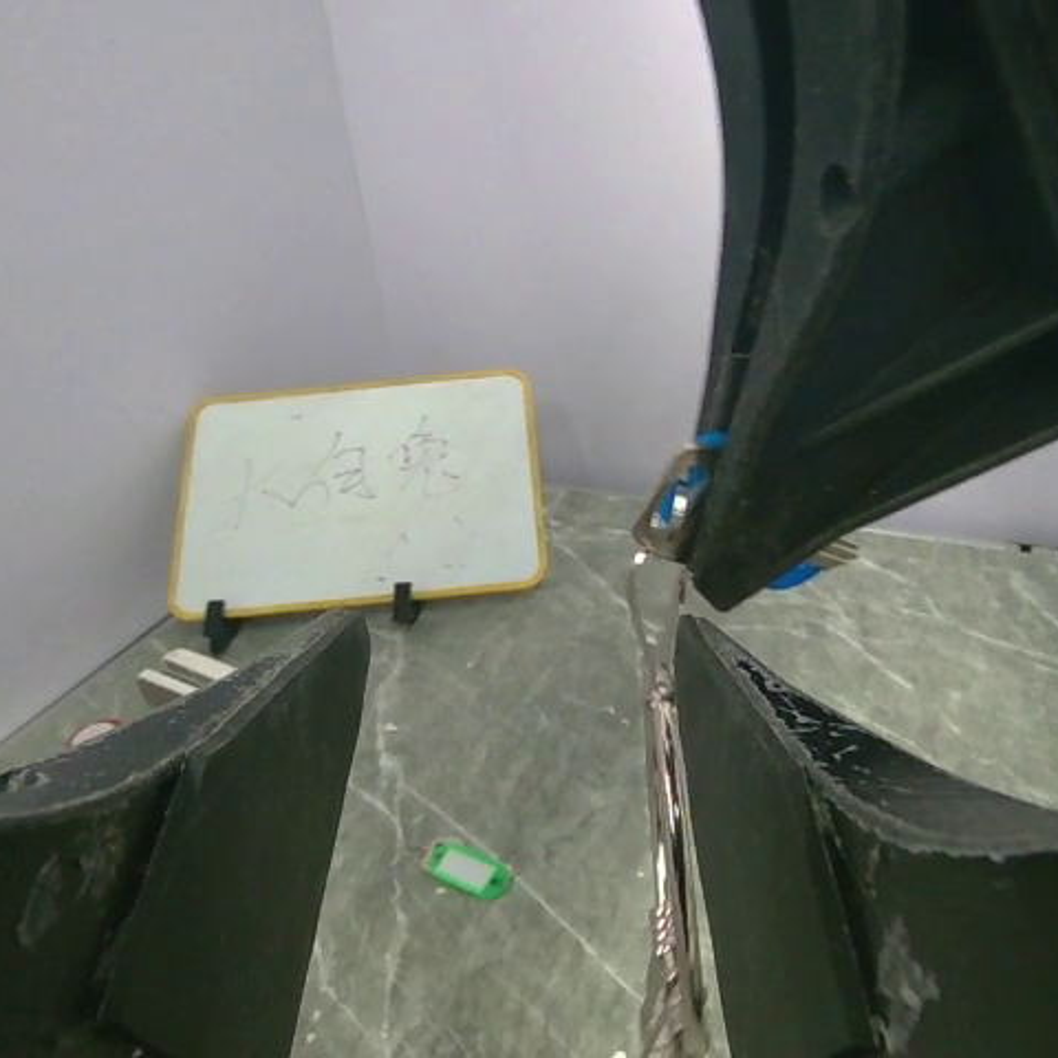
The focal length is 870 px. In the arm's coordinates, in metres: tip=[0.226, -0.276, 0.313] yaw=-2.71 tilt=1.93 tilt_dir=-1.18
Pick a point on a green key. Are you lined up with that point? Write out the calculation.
Green key: pixel (468, 869)
Spot straight below the gripper: below the picture
Offset right in the picture ~ -0.089 m
Offset up in the picture ~ 0.198 m
Picture right, in the arm's axes = (cos(yaw), sin(yaw)) = (cos(-2.71), sin(-2.71)) = (-0.908, -0.418)
Picture up, in the arm's axes = (-sin(yaw), cos(yaw)) = (0.418, -0.908)
Move = offset right * picture right + offset up * picture up = -0.089 * (-0.908, -0.418) + 0.198 * (0.418, -0.908) = (0.164, -0.143) m
Goal = tip + move = (0.226, -0.276) + (0.164, -0.143) = (0.390, -0.419) m
Distance to move = sqrt(0.164**2 + (-0.143)**2) = 0.218 m
Lined up (within 0.02 m)? 0.218 >= 0.02, so no
